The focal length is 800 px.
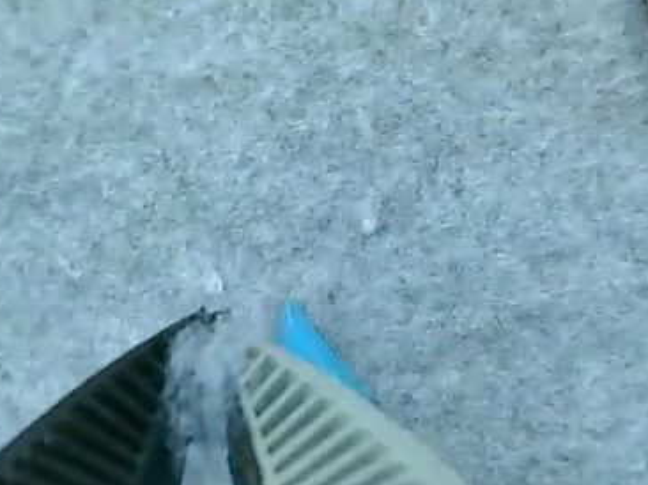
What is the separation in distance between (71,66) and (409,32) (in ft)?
0.21

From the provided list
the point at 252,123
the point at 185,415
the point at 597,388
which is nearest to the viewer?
the point at 185,415

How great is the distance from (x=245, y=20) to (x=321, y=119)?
2.4 centimetres

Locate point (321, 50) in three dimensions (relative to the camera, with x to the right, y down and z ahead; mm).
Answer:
(-1, -36, 148)

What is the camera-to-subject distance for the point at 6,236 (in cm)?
16.3

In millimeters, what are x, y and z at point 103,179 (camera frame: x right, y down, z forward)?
(-44, -13, 158)

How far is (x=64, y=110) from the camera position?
0.15 meters

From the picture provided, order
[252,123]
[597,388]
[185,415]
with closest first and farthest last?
[185,415] → [252,123] → [597,388]

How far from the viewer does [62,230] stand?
0.534 feet

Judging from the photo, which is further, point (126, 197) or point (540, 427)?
point (540, 427)

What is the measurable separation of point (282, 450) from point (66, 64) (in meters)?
0.09

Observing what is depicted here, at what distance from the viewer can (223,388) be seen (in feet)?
0.40

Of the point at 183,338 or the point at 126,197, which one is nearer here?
the point at 183,338

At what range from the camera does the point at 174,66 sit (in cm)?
14.9

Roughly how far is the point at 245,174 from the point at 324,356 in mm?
43

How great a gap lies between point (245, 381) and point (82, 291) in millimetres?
62

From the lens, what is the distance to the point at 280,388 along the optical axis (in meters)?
0.12

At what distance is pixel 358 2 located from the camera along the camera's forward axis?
14.5cm

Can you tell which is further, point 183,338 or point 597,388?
point 597,388

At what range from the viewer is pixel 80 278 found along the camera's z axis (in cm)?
16.8

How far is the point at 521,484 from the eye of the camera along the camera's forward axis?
19.5 centimetres

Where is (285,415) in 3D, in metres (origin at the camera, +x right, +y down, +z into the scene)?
(-0.005, 0.024, 0.112)
